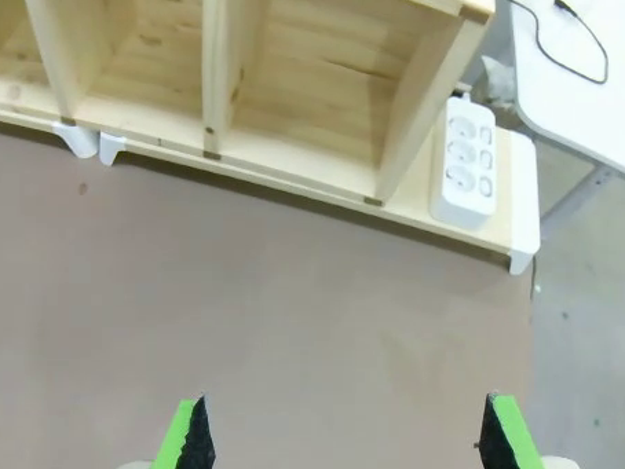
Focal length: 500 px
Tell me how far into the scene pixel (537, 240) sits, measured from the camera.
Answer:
586 millimeters from the camera.
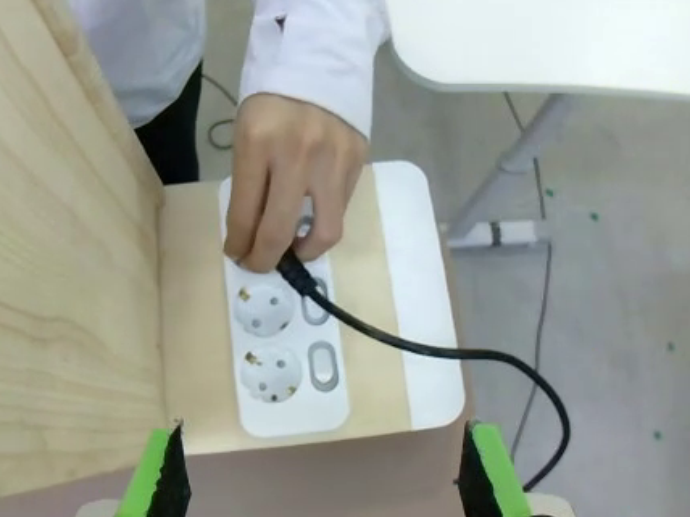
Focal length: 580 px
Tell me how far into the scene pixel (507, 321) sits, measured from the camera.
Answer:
1399 millimeters from the camera.
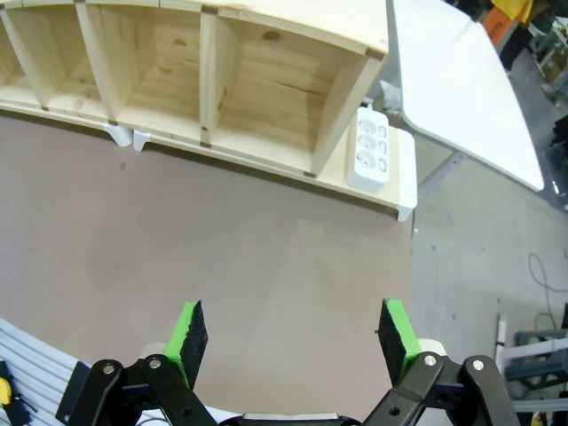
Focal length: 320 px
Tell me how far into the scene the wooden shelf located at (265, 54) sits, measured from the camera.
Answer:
544 millimeters from the camera.
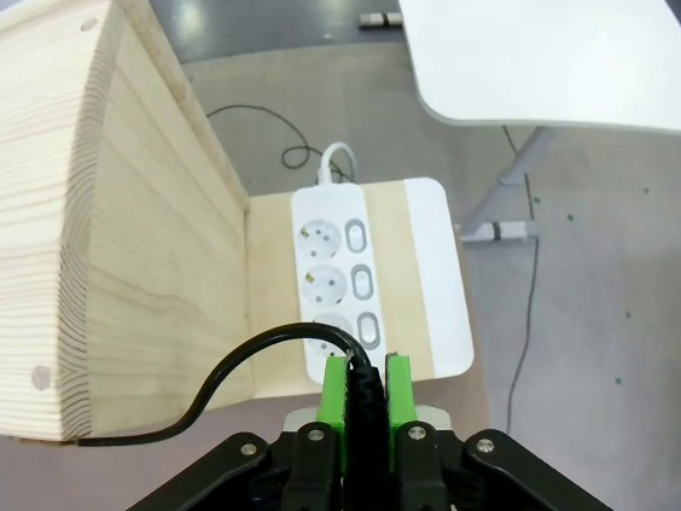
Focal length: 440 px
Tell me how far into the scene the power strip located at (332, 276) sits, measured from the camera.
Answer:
372 millimeters from the camera.
